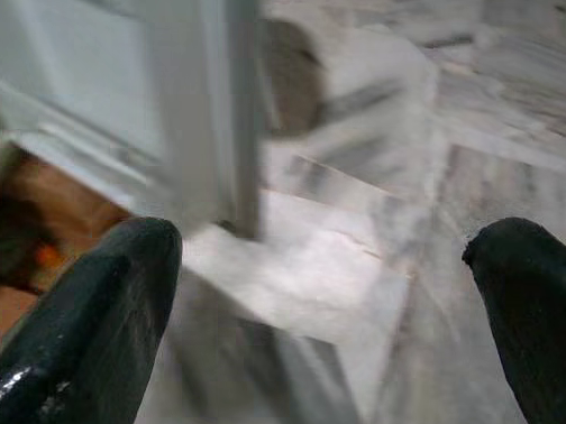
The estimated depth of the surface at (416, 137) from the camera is 1.20 m.
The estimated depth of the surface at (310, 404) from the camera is 0.78 m.
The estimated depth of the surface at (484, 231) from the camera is 0.10 m.
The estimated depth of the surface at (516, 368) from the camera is 0.09 m.
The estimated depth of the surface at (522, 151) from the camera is 1.20 m.
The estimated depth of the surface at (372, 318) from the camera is 0.88 m.
